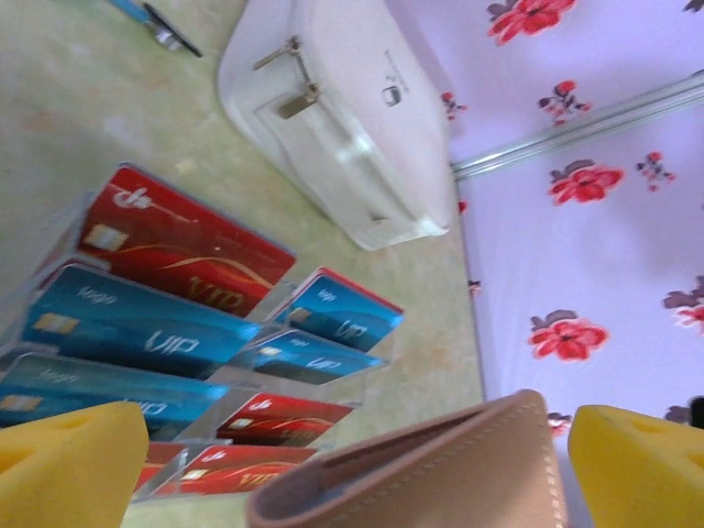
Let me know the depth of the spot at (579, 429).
0.089 metres

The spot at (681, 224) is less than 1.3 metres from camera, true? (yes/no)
Yes

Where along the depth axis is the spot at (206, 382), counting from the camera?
0.191 metres

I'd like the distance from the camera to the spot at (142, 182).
0.142 metres

